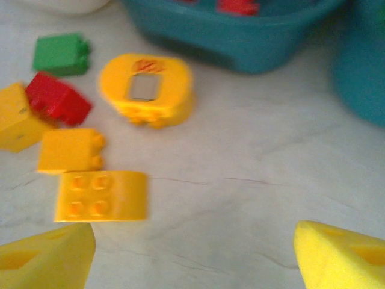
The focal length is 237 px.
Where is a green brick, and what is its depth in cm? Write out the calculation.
Location: (60, 53)
Opposite edges: (59, 34), (63, 76)
Size in pixels = √((63 − 59)² + (76 − 34)²) = 42 px
Real size ≈ 3.5 cm
Distance = focal length × real size / size in pixels = 237 × 3.5 / 42 = 19.8 cm
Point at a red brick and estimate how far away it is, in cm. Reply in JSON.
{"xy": [57, 99], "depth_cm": 15.9}
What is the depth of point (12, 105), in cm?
16.1
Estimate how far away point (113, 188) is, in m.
0.149
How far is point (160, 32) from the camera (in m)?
0.164
